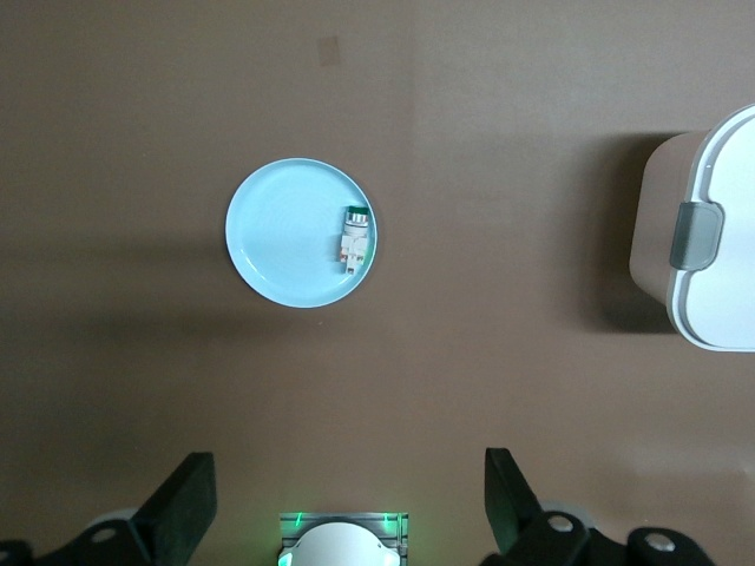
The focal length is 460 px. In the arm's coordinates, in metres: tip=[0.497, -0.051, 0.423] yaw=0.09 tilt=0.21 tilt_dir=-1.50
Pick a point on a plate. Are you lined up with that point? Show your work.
Plate: at (278, 243)
Where the gripper would land: (373, 240)
Offset right in the picture ≈ -0.120 m
Offset up in the picture ≈ -0.004 m
Picture right, in the arm's axes = (cos(yaw), sin(yaw)) = (cos(0.09), sin(0.09)) = (0.996, 0.090)
Picture up, in the arm's axes = (-sin(yaw), cos(yaw)) = (-0.090, 0.996)
Move = offset right · picture right + offset up · picture up = -0.120 · (0.996, 0.090) + (-0.004) · (-0.090, 0.996) = (-0.119, -0.015) m
Goal = tip + move = (0.497, -0.051) + (-0.119, -0.015) = (0.378, -0.066) m
Length of the move = √((-0.119)² + (-0.015)²) = 0.120 m
Lined up (within 0.02 m)? 0.120 ≥ 0.02, so no
